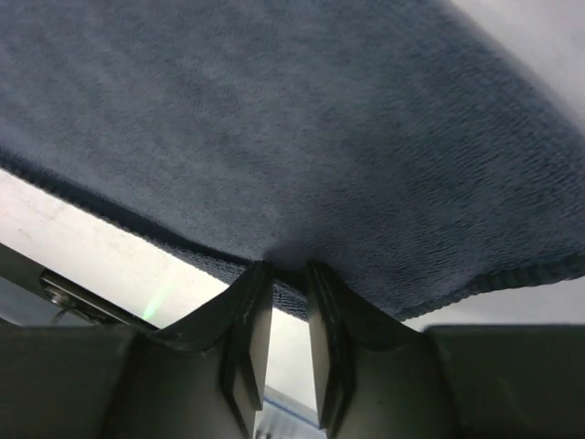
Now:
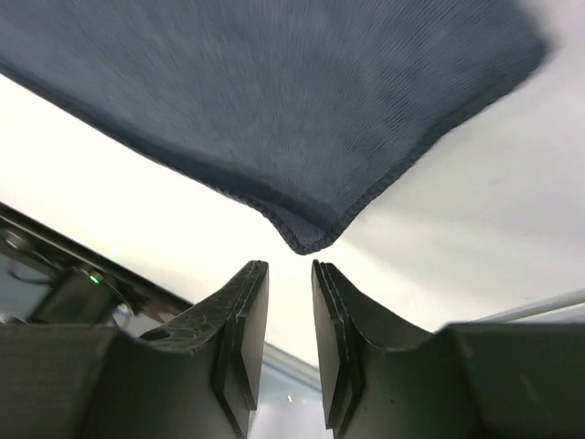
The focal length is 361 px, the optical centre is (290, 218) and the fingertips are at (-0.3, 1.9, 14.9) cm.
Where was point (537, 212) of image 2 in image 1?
out of view
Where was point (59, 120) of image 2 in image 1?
[76, 217]
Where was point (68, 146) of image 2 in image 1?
[86, 235]
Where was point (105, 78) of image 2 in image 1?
[120, 190]
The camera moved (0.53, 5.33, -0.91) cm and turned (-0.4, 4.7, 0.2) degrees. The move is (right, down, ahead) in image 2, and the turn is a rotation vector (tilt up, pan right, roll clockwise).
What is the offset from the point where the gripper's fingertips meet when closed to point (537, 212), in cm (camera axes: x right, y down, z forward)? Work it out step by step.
In image 1: out of view, so can't triangulate
Depth: about 14.6 cm
Right of the camera = (x - centre x) * depth / focal length = (537 - 290) * 14.6 / 361 = 10.0 cm
Down from the camera = (y - centre y) * depth / focal length = (212 - 218) * 14.6 / 361 = -0.2 cm
From the fingertips = (right, down, depth) - fingertips = (10.0, -0.2, 14.6) - (-0.3, 1.9, 14.9) = (10.3, -2.1, -0.3) cm
Between the fingers? no
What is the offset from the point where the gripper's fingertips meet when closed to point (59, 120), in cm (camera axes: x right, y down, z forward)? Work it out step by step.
In image 1: (76, 217)
Lens distortion: small
Corrected for the turn = (76, 217) rotated by (0.4, -4.7, -0.2) degrees = (34, 215)
Parallax in y = 215 - 120 = 95 px
Pixels from centre = 215 - 218 = -3 px
Depth = (focal length * move down - pixels from centre * move ahead) / parallax = (361 * 5.33 - (-3) * (-0.91)) / 95 = (1924.13 - 2.73) / 95 = 1921.4 / 95 = 20.2 cm
Right of the camera: about -13.1 cm
Down from the camera: about -5.6 cm
From the fingertips = (right, down, depth) - fingertips = (-13.1, -5.6, 20.2) - (-0.3, 1.9, 14.9) = (-12.8, -7.5, 5.3) cm
Between the fingers? no
